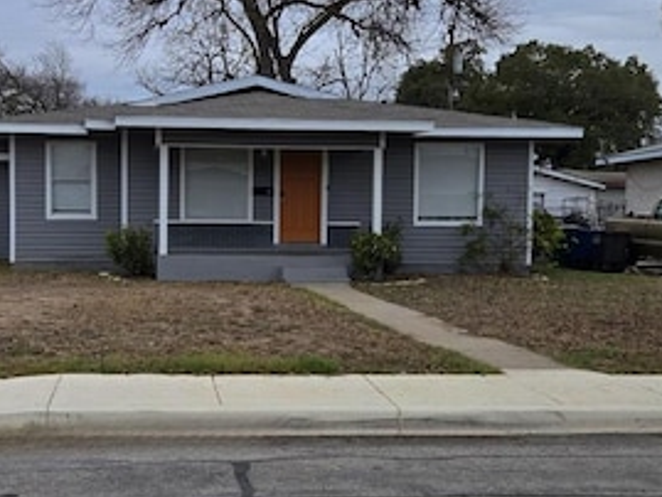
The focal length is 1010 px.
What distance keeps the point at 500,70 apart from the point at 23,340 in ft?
172

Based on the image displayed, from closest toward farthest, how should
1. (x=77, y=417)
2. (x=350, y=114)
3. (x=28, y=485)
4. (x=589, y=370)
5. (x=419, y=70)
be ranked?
(x=28, y=485) < (x=77, y=417) < (x=589, y=370) < (x=350, y=114) < (x=419, y=70)

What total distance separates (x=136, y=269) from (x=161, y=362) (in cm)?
1010

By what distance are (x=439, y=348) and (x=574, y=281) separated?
9.31 meters

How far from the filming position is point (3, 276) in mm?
18654

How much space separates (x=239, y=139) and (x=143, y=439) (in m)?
12.8

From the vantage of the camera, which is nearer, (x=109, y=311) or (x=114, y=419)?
(x=114, y=419)

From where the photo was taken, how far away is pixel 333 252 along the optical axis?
64.4ft

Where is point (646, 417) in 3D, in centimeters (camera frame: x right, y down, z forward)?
(243, 130, 798)

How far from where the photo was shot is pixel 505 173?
2127 cm

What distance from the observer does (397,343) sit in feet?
36.7

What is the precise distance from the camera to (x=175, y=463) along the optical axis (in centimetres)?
646

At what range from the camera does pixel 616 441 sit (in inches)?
295

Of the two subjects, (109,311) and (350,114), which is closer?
(109,311)

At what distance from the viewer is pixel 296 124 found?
1871 cm

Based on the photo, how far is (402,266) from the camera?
67.7ft

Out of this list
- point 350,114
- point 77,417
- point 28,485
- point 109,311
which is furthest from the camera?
point 350,114

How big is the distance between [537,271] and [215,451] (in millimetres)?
15698

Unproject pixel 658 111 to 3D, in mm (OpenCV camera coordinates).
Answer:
(19446, -8171, 61210)

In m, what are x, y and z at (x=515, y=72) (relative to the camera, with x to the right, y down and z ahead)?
(10.73, -10.31, 59.49)

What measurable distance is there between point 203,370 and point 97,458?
2.64 metres

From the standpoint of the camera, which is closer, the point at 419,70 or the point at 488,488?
the point at 488,488

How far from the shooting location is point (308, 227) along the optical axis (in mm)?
20630
